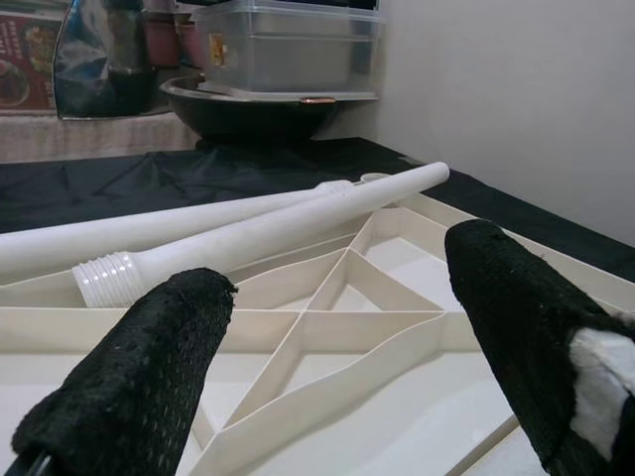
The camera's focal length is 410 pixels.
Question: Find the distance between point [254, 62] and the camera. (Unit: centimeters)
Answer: It's roughly 63.1 cm from the lens.

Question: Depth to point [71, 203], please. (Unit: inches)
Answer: The depth is 17.2 in.

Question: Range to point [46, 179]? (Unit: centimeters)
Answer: The depth is 50.1 cm.

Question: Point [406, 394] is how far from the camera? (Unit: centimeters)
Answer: It's roughly 22.8 cm from the lens.

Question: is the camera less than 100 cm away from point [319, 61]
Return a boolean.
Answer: true

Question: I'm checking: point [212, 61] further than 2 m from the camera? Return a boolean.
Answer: false

